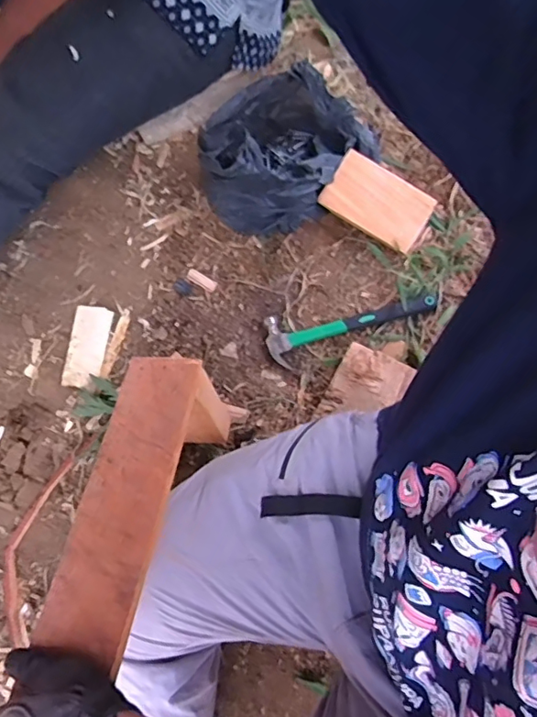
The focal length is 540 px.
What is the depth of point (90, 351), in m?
0.831
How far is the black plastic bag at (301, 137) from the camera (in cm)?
83.8
